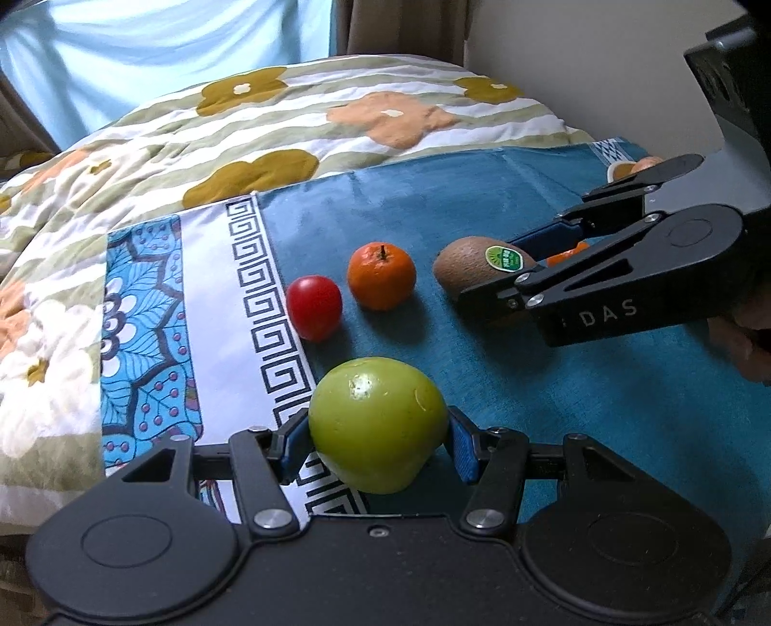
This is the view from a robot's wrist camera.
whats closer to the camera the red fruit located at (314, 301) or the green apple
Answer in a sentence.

The nearer one is the green apple.

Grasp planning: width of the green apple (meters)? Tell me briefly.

Maybe 0.047 m.

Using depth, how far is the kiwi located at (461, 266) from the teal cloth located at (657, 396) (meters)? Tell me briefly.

Around 0.159 m.

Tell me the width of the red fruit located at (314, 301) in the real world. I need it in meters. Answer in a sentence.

My estimate is 0.029 m.

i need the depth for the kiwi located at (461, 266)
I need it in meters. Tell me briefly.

0.189 m.

